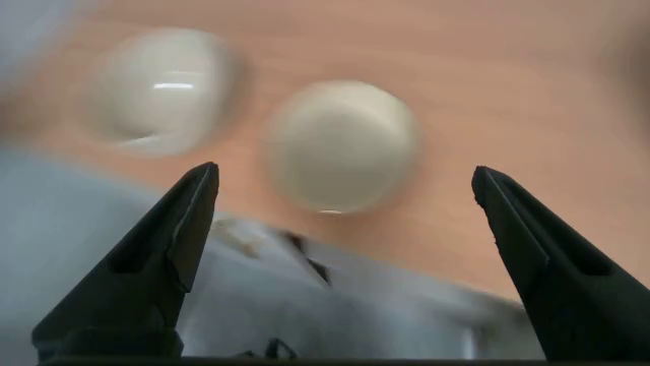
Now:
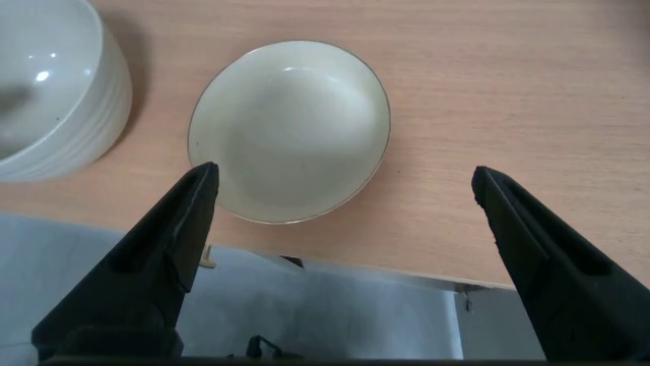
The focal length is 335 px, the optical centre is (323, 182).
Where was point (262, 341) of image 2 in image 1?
[280, 345]
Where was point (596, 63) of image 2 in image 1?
[603, 129]
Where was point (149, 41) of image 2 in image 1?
[244, 68]
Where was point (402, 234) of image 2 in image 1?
[417, 240]
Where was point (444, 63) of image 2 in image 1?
[472, 113]
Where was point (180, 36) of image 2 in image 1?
[267, 67]
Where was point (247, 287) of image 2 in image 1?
[274, 295]
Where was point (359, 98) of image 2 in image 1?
[398, 131]
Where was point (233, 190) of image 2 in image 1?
[290, 187]
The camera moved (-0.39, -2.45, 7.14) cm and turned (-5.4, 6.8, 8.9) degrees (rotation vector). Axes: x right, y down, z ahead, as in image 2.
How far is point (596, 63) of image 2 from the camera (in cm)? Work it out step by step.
In image 1: (603, 129)
Lens distortion: small
Without the rotation = (603, 129) rotated by (5.4, -6.8, -8.9) degrees = (534, 65)
Parallax in x = 534 − 596 = -62 px
Pixels from centre = 534 − 323 = 211 px
Depth = (focal length × move right − pixels from centre × move ahead) ÷ parallax = (335 × (-0.39) − 211 × 7.14) ÷ (-62) = (-130.65 − 1506.54) ÷ (-62) = -1637.19 ÷ (-62) = 26.4 cm
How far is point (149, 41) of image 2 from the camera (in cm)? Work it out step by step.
In image 1: (244, 68)
Lens distortion: small
Without the rotation = (244, 68) rotated by (5.4, -6.8, -8.9) degrees = (176, 44)
Parallax in x = 176 − 149 = 27 px
Pixels from centre = 176 − 323 = -147 px
Depth = (focal length × move right − pixels from centre × move ahead) ÷ parallax = (335 × (-0.39) − (-147) × 7.14) ÷ 27 = (-130.65 − (-1049.58)) ÷ 27 = 918.93 ÷ 27 = 34.0 cm
